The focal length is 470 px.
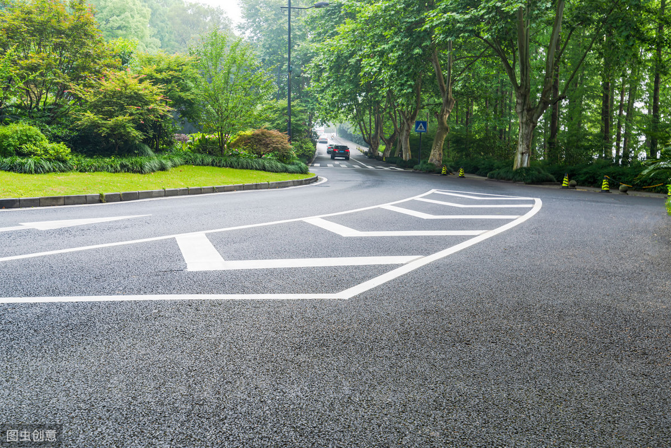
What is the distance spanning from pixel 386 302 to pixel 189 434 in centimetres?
234

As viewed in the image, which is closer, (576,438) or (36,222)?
(576,438)

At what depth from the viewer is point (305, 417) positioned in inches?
96.3

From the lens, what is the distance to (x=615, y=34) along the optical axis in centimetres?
1997

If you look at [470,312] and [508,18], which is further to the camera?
[508,18]

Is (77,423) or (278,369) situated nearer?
(77,423)

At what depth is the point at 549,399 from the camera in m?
2.68

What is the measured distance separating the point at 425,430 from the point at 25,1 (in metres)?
21.9

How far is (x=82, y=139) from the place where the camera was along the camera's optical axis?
17.2 metres

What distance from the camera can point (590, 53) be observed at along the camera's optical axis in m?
30.0

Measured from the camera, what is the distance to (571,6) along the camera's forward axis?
22.4 m

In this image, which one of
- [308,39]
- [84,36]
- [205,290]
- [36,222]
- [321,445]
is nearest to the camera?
[321,445]

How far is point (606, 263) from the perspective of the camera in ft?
19.4

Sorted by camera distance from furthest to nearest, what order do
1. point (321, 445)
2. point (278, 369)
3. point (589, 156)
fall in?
point (589, 156) → point (278, 369) → point (321, 445)

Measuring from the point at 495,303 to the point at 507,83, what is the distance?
38.7 metres

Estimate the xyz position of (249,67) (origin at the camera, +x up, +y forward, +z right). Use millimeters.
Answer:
(6936, 20641, -3802)

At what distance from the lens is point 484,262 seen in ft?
19.2

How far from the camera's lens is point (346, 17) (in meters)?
33.9

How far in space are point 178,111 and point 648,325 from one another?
20445 millimetres

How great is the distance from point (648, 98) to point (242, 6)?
1945 inches

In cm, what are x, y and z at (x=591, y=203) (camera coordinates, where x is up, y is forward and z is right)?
(55, 1274, 701)

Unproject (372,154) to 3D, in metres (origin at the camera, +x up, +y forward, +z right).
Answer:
(8.68, 58.31, 4.58)

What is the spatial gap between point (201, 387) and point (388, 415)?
108cm
